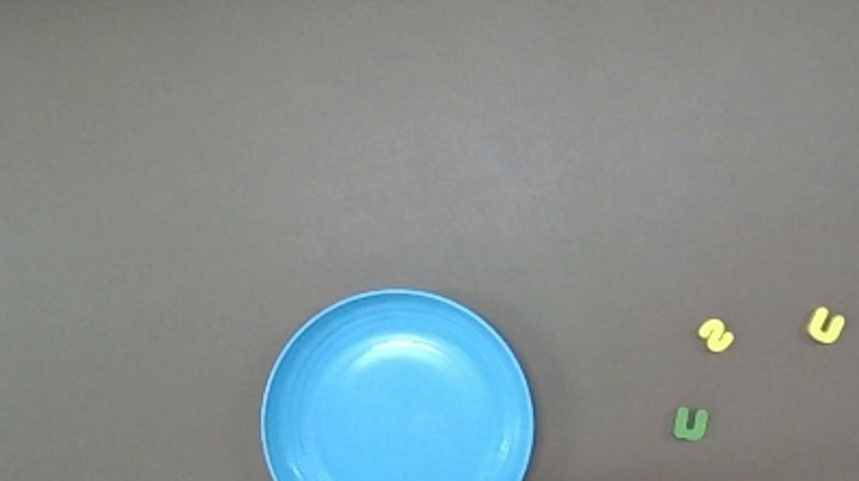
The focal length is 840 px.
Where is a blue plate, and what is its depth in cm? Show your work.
Location: (398, 423)
Edges: (262, 424), (534, 424)
Size in pixels = 534 - 262 = 272 px
True size ≈ 19.9 cm
Distance from the camera = focal length × true size / size in pixels = 840 × 19.9 / 272 = 61.5 cm
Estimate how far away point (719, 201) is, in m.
0.628
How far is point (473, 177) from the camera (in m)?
0.625
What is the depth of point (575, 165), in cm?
62.6
